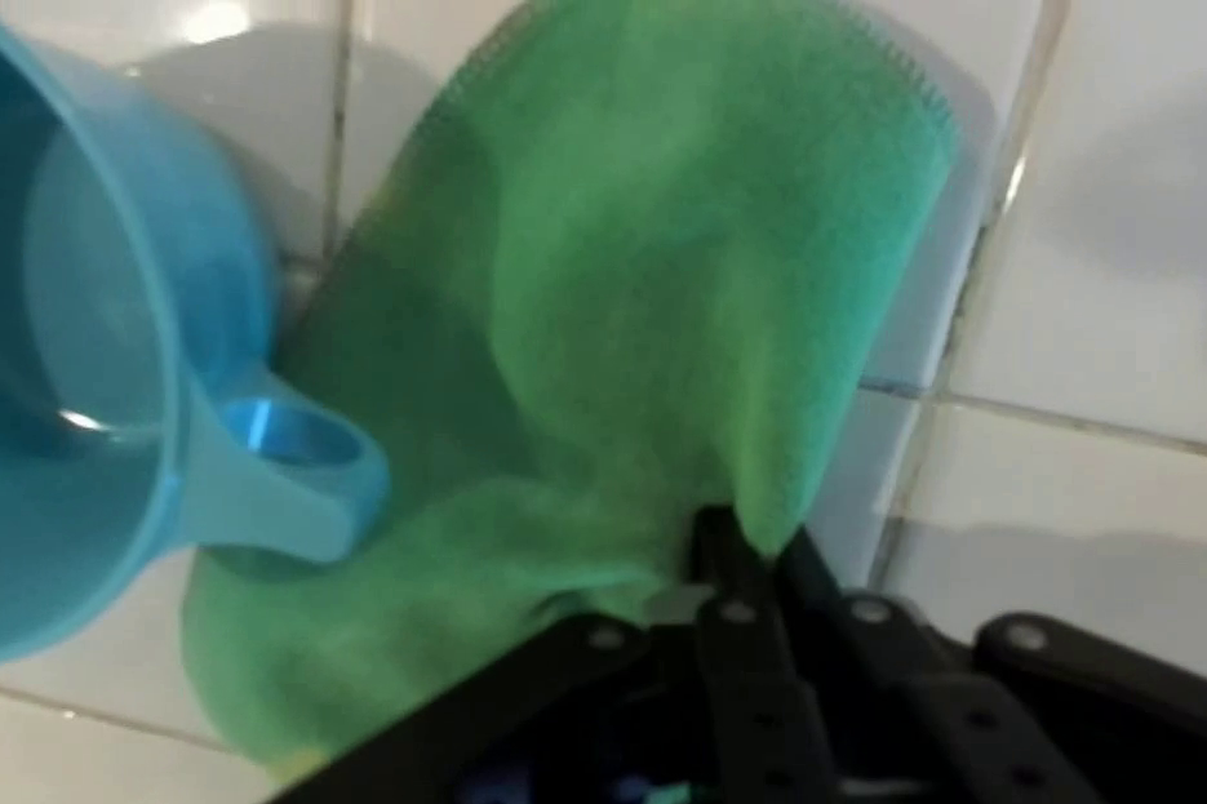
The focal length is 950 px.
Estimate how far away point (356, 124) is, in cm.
16.7
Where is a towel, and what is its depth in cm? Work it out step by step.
Location: (593, 320)
Opposite edges: (319, 290), (813, 494)
Size in the image = sqrt((813 - 319)**2 + (494 - 290)**2) = 534 px
True size ~ 9.4 cm
Depth = focal length * true size / size in the image = 950 * 9.4 / 534 = 16.7 cm
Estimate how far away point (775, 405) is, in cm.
15.7
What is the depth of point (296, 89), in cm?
16.7
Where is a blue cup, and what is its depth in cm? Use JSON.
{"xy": [30, 423], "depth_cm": 18.6}
